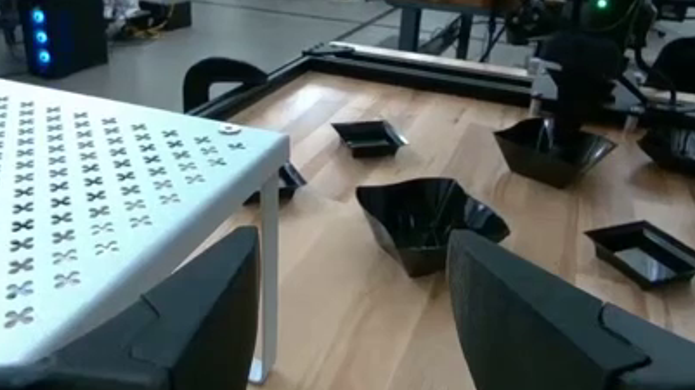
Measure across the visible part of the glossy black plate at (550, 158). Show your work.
Actual size ≈ 9.1 cm
Edge pixels: (494, 132), (591, 166)
Size in pixels = √((591 − 494)² + (166 − 132)²) = 103 px
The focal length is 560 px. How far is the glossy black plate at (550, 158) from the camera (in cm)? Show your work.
Depth = focal length × actual size / size in pixels = 560 × 9.1 / 103 = 49.5 cm
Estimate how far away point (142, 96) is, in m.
2.986
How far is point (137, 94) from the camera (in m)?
3.010
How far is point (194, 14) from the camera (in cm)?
437.2
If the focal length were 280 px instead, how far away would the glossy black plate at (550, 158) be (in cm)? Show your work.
Depth = focal length × actual size / size in pixels = 280 × 9.1 / 103 = 24.7 cm
